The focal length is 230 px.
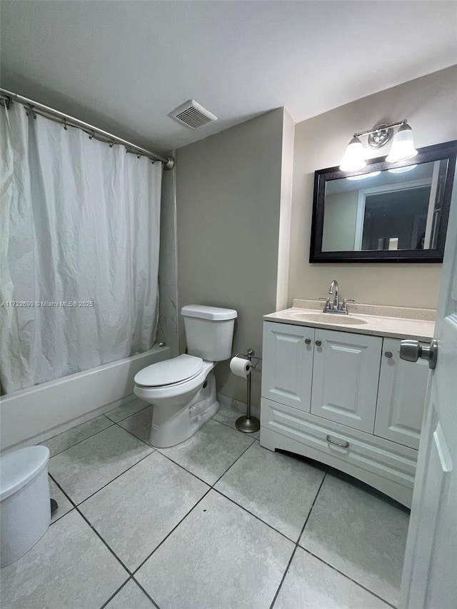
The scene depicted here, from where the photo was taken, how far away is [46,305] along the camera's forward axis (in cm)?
154

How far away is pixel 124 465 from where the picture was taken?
4.34ft

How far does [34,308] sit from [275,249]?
157cm

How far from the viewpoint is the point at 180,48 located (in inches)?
42.7

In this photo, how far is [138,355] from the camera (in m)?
2.07

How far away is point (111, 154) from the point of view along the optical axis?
1727mm

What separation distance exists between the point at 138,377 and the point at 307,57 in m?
1.88

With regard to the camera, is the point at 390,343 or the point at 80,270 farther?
the point at 80,270

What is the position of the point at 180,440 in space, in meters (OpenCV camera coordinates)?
(-0.31, 0.87, 1.49)

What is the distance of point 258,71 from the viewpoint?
46.9 inches

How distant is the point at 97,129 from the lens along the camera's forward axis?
1.55 meters

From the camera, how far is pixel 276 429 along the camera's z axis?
1.40m

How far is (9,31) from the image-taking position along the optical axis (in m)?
1.01

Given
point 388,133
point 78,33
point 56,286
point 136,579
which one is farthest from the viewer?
point 56,286

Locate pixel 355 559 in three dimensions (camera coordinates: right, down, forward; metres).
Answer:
(0.49, 0.99, 0.90)

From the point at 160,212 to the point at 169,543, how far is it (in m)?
2.21

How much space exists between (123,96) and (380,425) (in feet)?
7.38

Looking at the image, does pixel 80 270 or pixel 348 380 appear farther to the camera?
pixel 80 270

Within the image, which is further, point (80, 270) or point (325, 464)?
point (80, 270)

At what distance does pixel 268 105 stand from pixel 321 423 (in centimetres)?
188

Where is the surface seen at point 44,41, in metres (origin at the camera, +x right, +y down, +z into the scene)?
(-0.83, -1.19, 1.06)

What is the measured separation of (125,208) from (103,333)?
3.26 feet

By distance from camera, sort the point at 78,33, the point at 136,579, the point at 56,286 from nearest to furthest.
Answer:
the point at 136,579 → the point at 78,33 → the point at 56,286
